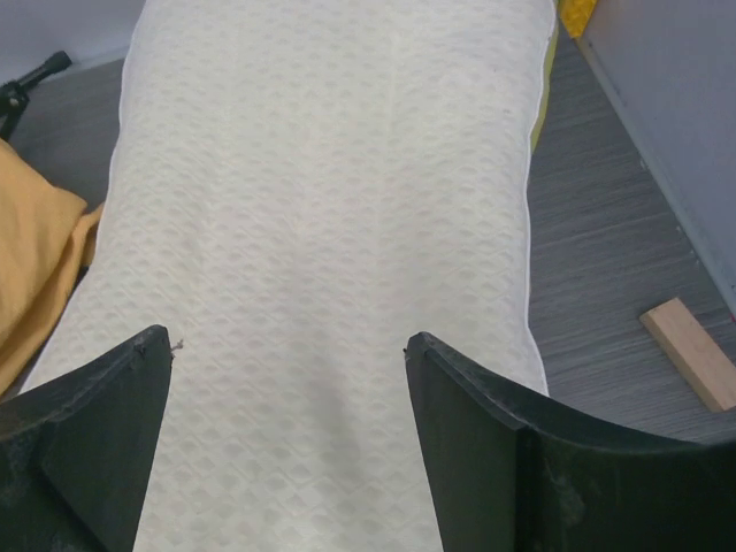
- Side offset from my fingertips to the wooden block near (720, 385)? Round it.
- Right by 28 centimeters
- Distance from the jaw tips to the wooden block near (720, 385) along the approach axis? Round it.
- 7 centimeters
